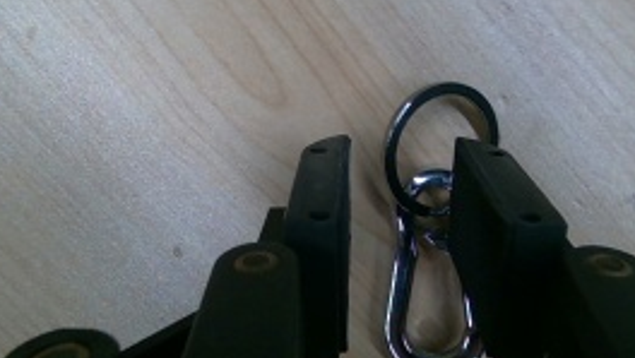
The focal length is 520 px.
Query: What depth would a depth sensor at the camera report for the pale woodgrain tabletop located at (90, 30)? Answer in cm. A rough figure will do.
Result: 11
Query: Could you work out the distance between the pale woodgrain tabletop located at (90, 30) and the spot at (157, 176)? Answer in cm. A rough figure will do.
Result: 3
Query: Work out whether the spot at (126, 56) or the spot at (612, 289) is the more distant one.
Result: spot at (126, 56)
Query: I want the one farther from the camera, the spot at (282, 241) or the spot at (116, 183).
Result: spot at (116, 183)
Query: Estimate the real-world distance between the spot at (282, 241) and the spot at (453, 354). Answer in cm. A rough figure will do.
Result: 7
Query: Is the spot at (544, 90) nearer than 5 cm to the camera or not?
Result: Nope
